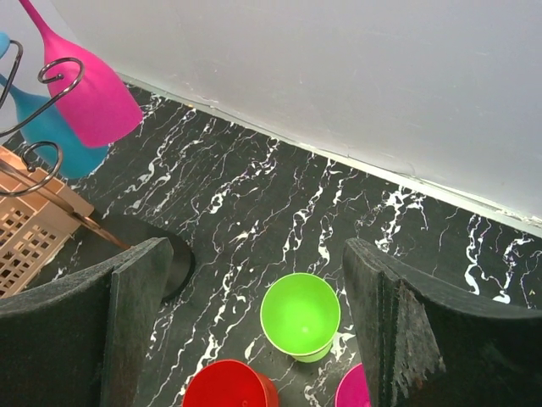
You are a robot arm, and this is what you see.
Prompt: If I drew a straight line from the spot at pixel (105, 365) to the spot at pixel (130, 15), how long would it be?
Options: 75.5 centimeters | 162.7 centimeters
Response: 75.5 centimeters

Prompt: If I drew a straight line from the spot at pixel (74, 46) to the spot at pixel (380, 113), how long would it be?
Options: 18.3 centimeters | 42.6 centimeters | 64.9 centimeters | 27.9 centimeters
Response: 42.6 centimeters

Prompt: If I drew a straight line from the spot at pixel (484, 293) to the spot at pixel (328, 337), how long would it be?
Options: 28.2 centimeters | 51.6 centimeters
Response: 28.2 centimeters

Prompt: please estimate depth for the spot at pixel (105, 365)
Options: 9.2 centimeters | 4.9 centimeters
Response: 9.2 centimeters

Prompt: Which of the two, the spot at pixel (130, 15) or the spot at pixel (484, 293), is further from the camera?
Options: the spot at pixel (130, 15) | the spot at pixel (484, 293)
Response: the spot at pixel (130, 15)

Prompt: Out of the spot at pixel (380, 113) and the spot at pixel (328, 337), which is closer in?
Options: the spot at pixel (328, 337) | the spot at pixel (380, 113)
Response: the spot at pixel (328, 337)

